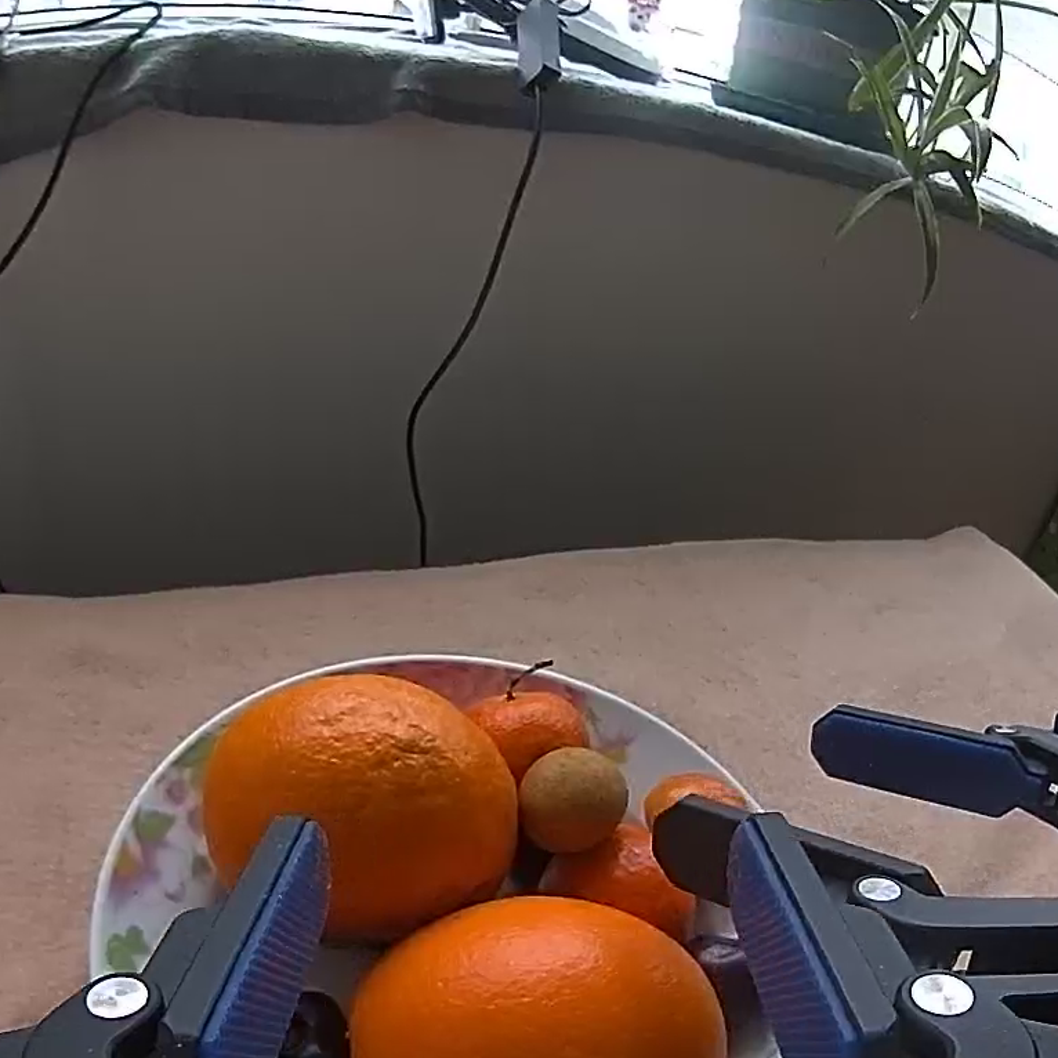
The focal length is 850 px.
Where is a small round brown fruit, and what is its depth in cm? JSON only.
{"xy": [572, 799], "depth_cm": 19.3}
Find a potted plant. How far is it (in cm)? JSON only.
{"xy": [879, 37], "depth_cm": 38.2}
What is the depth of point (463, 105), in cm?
35.3
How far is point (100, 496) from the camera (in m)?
0.399
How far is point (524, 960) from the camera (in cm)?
14.6
